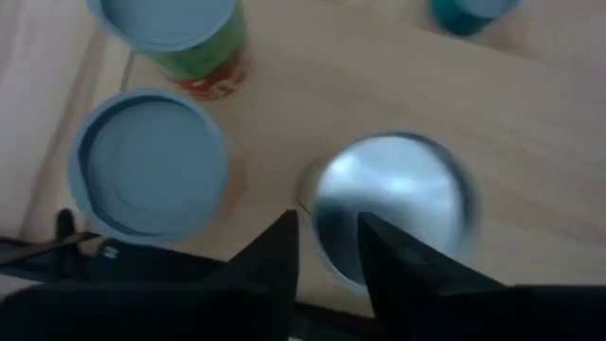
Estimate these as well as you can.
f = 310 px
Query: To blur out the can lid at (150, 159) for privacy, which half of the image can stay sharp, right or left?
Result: right
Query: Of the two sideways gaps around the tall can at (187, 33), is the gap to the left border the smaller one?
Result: yes
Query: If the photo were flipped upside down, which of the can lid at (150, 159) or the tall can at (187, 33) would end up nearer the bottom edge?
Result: the tall can
